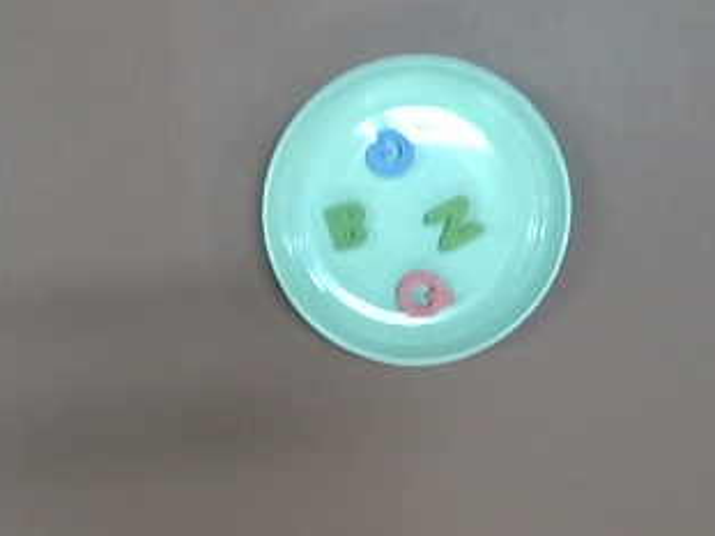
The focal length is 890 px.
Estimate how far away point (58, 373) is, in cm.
62.9
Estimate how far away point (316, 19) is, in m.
0.582
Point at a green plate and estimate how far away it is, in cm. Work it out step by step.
Pixel: (414, 185)
Opposite edges: (308, 319), (527, 100)
Size in the image = √((527 - 308)² + (319 - 100)²) = 310 px
Real size ≈ 19.9 cm
Distance from the camera = focal length · real size / size in the image = 890 · 19.9 / 310 = 57.1 cm
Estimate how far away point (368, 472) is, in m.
0.626
